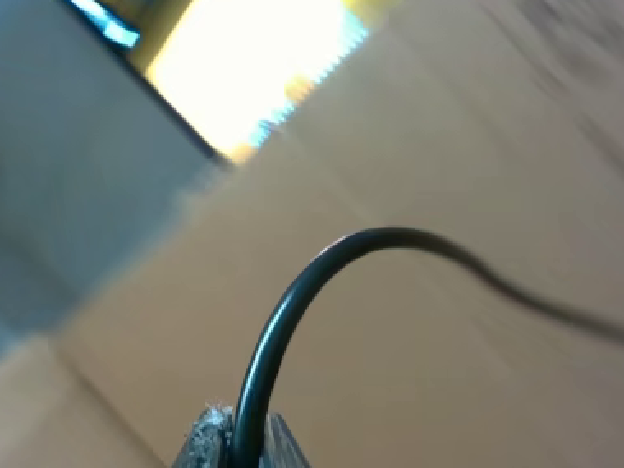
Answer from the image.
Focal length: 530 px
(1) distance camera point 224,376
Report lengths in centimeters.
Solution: Point 224,376 lies at roughly 72.0 cm from the camera.
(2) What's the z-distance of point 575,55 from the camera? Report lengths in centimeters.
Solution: Along the camera's viewing axis, point 575,55 is 38.7 cm out.
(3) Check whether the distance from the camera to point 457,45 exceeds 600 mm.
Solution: nope
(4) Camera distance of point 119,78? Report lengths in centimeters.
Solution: From the viewpoint of this photo, point 119,78 is 255.3 cm away.
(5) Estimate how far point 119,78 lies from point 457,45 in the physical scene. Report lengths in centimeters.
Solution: Measured point to point, point 457,45 and point 119,78 are 247.2 cm apart.
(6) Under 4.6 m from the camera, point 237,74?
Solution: yep
